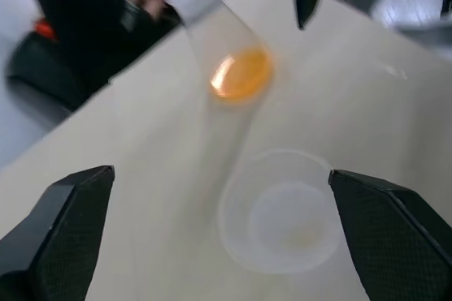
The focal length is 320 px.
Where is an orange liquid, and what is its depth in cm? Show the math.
Location: (240, 75)
Edges: (212, 87), (271, 64)
Apparent size = √((271 - 212)² + (87 - 64)²) = 63 px
True size ≈ 9.1 cm
Depth = focal length × true size / apparent size = 320 × 9.1 / 63 = 46.2 cm
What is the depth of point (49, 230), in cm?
6.2
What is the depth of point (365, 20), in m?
0.416
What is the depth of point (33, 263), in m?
0.056
